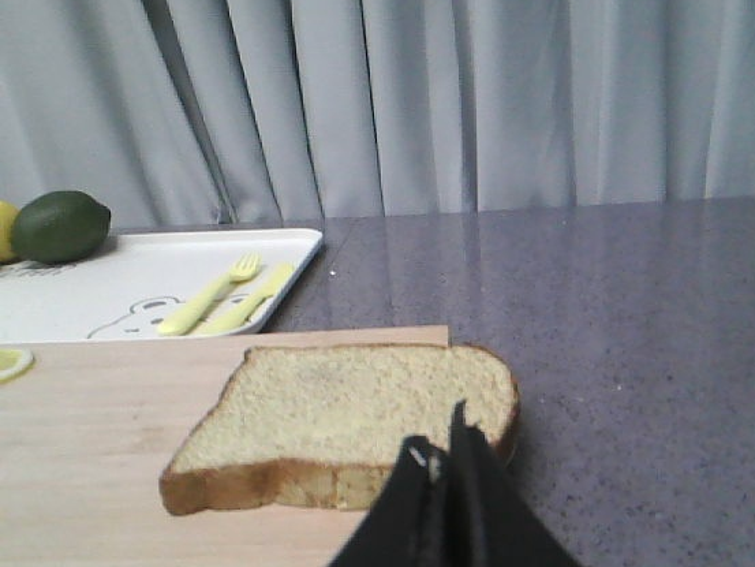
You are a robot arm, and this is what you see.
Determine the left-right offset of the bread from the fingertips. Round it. left 2 inches
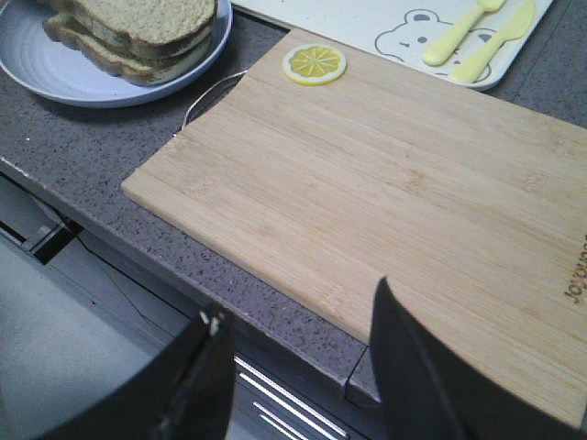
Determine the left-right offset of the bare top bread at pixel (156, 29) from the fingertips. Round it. left 5 inches
